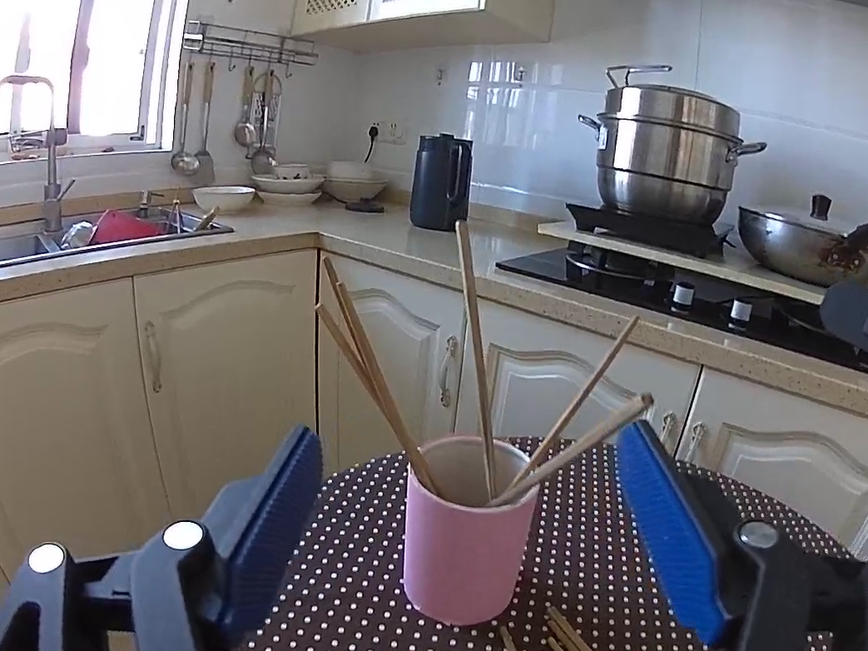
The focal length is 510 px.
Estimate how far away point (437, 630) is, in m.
0.29
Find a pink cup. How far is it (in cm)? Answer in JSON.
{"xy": [461, 549], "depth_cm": 27.5}
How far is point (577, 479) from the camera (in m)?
0.47
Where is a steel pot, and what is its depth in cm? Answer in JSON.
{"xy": [803, 248], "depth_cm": 68.1}
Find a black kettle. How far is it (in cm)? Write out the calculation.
Location: (443, 172)
Edges: (414, 179), (469, 184)
Span in the image = sqrt((469 - 414)^2 + (184 - 179)^2) = 55 px
Actual span ≈ 13.4 cm
Depth = focal length * actual span / span in the image = 510 * 13.4 / 55 = 124.3 cm
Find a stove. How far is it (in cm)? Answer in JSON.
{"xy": [743, 308], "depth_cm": 70.0}
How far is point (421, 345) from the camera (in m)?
0.96
